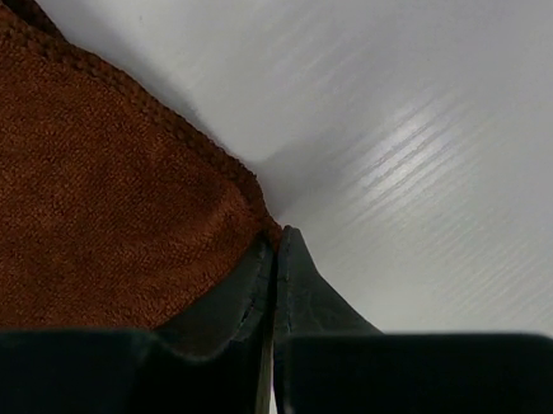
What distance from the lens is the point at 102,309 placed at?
0.17m

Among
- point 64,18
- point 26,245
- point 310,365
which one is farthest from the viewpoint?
point 26,245

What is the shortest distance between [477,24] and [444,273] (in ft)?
0.27

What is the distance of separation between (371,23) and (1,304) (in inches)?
5.86

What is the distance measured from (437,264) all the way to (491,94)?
60 millimetres

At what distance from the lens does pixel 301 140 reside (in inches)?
6.16

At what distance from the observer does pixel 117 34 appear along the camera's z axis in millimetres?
143

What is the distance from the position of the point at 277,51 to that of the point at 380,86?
3.3cm

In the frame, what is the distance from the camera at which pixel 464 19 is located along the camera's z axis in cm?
14.6

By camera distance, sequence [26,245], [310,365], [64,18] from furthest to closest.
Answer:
1. [26,245]
2. [64,18]
3. [310,365]

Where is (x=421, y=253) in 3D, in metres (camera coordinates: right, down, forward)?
(0.050, 0.016, 0.172)

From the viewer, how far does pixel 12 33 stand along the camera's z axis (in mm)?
132

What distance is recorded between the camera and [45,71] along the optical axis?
0.14 m

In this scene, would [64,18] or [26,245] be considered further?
[26,245]

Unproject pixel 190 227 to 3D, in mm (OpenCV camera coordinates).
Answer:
(-27, 6, 160)

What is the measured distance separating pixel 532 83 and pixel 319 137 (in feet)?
0.23

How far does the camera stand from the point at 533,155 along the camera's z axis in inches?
6.38

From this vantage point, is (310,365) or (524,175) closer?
(310,365)

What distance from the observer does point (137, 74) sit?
0.484 ft

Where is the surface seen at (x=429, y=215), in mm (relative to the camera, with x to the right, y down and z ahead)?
(51, 3, 167)

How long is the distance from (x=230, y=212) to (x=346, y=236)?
0.04 metres

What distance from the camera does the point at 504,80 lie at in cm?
15.3
